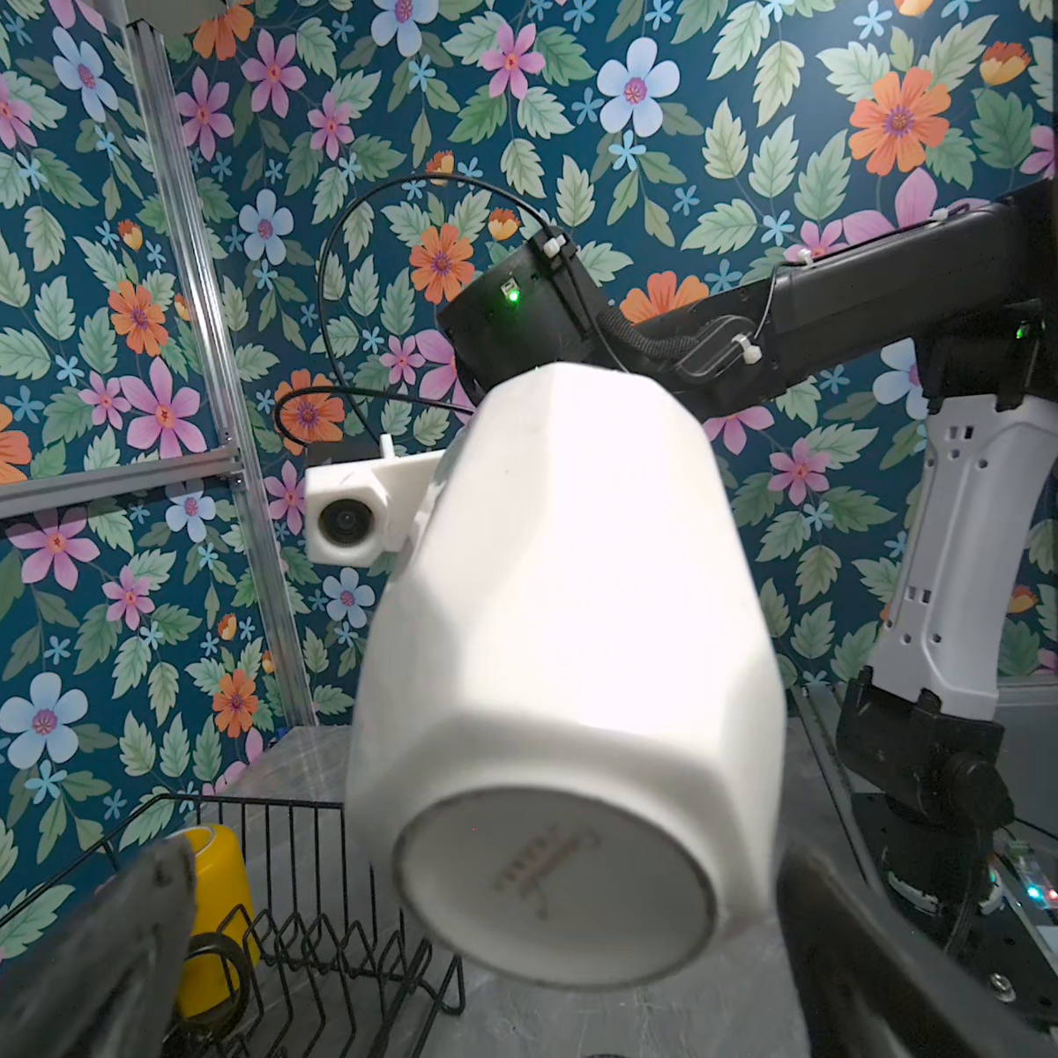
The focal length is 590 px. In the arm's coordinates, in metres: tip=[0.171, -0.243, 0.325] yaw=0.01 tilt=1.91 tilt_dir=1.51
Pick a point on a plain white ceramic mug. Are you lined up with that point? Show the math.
Plain white ceramic mug: at (570, 736)
Where the gripper would land if lowered vertically: (481, 877)
Offset right in the picture ≈ 0.017 m
Offset up in the picture ≈ -0.016 m, ignoring height (the point only appears above the landing spot because of the viewpoint)
Picture right, in the arm's axes = (cos(yaw), sin(yaw)) = (cos(0.01), sin(0.01)) = (1.000, 0.010)
Picture up, in the arm's axes = (-sin(yaw), cos(yaw)) = (-0.010, 1.000)
Move = offset right × picture right + offset up × picture up = 0.017 × (1.000, 0.010) + (-0.016) × (-0.010, 1.000) = (0.017, -0.016) m
Goal = tip + move = (0.171, -0.243) + (0.017, -0.016) = (0.188, -0.259) m
Length of the move = √(0.017² + (-0.016)²) = 0.023 m
Lined up (within 0.02 m)? 0.023 ≥ 0.02, so no
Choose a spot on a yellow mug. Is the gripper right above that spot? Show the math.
Yellow mug: at (224, 883)
Where the gripper would land if lowered vertically: (481, 877)
Offset right in the picture ≈ -0.228 m
Offset up in the picture ≈ 0.318 m
Picture right, in the arm's axes = (cos(yaw), sin(yaw)) = (cos(0.01), sin(0.01)) = (1.000, 0.010)
Picture up, in the arm's axes = (-sin(yaw), cos(yaw)) = (-0.010, 1.000)
Move = offset right × picture right + offset up × picture up = -0.228 × (1.000, 0.010) + 0.318 × (-0.010, 1.000) = (-0.231, 0.316) m
Goal = tip + move = (0.171, -0.243) + (-0.231, 0.316) = (-0.060, 0.073) m
Length of the move = √((-0.231)² + 0.316²) = 0.391 m
Lined up (within 0.02 m)? 0.391 ≥ 0.02, so no
